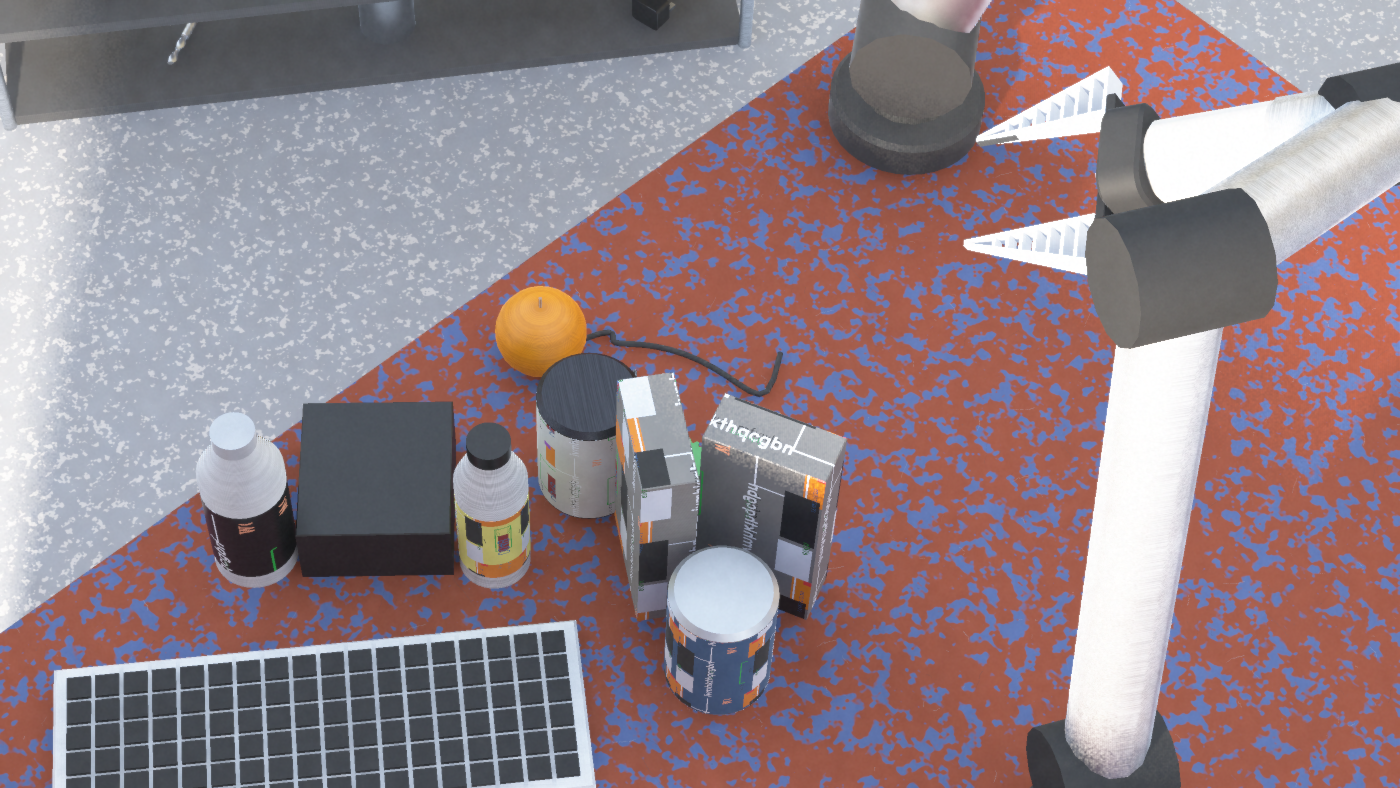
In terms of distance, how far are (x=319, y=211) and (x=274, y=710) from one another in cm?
125.0

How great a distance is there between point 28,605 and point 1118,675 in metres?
1.44

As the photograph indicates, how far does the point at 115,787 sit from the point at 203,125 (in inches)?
55.35

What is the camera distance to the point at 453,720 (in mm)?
1738

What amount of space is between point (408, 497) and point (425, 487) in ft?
0.05

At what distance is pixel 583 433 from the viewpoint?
1764 mm

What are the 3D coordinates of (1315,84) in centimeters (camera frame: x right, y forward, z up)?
(73.5, 307.1, 37.0)

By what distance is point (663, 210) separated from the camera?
201.7cm

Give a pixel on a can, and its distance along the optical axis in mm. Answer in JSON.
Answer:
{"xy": [720, 629], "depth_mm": 1679}

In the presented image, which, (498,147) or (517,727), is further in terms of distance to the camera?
(498,147)

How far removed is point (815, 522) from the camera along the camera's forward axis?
1.71 meters

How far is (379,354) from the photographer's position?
2.80m

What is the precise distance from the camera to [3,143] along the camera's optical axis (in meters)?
2.95

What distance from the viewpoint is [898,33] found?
1929 millimetres

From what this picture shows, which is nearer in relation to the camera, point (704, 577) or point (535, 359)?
point (704, 577)

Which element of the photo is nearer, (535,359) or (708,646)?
(708,646)

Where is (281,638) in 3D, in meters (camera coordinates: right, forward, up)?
(-0.291, 1.789, -0.170)

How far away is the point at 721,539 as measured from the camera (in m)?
1.77
